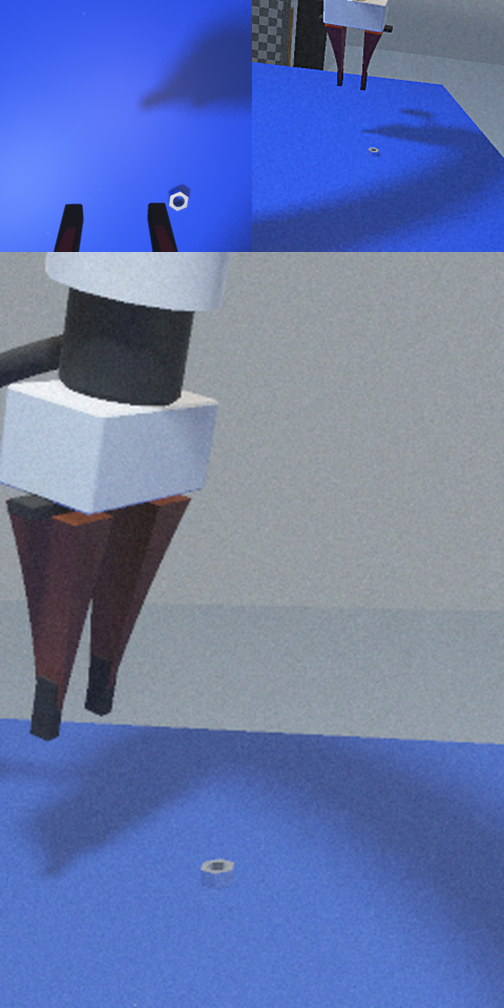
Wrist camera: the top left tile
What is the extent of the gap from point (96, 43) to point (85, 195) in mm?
132

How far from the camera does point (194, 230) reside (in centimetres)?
23.5

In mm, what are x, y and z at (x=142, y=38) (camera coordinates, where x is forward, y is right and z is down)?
(201, 14, -71)

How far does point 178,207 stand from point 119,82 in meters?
0.12

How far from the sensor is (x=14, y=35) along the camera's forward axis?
0.638 feet

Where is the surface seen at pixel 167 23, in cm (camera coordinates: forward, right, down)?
(20.1, 3.4, -8.2)

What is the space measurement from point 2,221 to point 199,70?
0.22 metres

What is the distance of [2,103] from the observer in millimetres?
203

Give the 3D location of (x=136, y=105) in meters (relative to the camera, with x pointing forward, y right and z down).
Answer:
(0.211, 0.009, -0.018)

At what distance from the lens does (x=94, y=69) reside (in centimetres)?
20.3

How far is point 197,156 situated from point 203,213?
56 mm

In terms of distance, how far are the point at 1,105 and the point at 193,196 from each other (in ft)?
0.61

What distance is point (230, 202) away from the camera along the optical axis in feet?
0.76

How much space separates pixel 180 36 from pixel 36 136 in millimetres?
145

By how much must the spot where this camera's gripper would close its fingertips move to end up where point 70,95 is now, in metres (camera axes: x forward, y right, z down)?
(0.083, -0.041, -0.068)

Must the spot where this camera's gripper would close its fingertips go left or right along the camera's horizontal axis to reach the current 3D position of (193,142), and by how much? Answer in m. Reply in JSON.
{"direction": "right", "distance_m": 0.065}

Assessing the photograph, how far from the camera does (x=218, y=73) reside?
21.0 cm

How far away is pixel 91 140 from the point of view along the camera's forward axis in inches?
8.40

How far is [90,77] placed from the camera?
0.669 ft

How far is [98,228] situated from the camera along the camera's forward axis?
0.750ft
